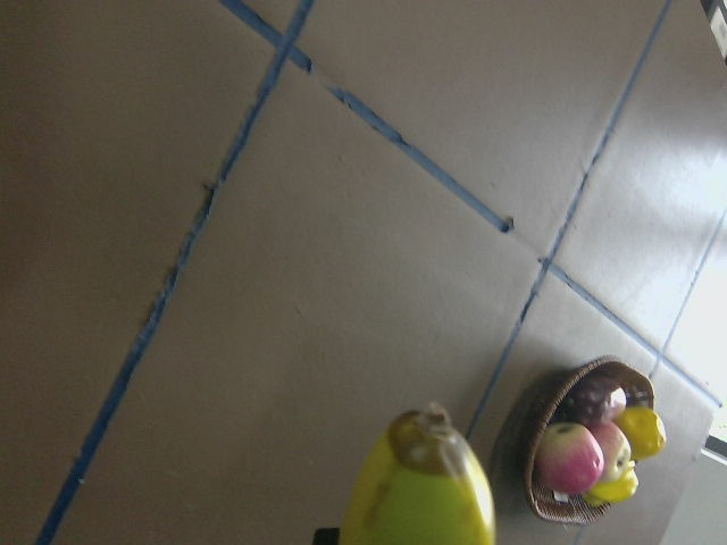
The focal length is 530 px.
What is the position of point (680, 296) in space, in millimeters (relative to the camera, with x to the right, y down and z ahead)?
(401, 27, 667)

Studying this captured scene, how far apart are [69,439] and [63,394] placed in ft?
0.10

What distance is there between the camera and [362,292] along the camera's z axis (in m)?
0.42

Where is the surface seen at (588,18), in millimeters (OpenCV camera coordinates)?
(206, -235, 482)

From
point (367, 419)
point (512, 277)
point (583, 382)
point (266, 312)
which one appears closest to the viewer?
point (266, 312)

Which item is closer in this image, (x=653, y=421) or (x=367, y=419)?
(x=367, y=419)

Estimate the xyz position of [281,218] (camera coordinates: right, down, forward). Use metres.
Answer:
(-0.058, -0.040, 0.368)

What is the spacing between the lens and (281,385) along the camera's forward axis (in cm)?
39.6

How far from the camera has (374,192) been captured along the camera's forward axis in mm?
403

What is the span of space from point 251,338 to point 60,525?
16.5 cm

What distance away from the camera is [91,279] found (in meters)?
0.31

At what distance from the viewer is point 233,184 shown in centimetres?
34.6

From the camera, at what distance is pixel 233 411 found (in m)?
0.38

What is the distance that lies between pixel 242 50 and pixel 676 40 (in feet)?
1.56

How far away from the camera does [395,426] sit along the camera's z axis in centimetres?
12.1

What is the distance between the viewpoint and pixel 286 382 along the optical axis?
1.304 feet

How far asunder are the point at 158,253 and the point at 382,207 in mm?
167

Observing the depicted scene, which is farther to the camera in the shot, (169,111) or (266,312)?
(266,312)

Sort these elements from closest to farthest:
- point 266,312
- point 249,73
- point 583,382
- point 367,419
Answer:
1. point 249,73
2. point 266,312
3. point 367,419
4. point 583,382

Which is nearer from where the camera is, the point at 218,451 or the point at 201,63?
the point at 201,63

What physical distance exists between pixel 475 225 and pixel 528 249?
0.07 m

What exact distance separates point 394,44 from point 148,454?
33.5 centimetres

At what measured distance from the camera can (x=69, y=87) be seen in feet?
0.95
